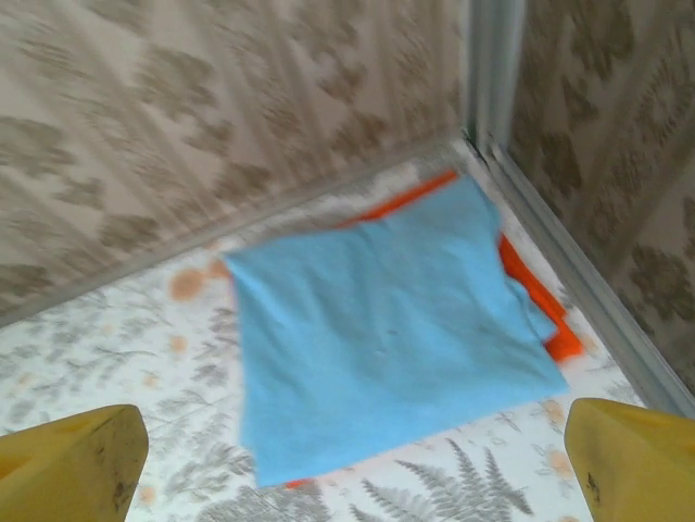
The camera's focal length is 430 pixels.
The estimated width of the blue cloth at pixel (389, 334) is 231mm.
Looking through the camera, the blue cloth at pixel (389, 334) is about 325mm away.
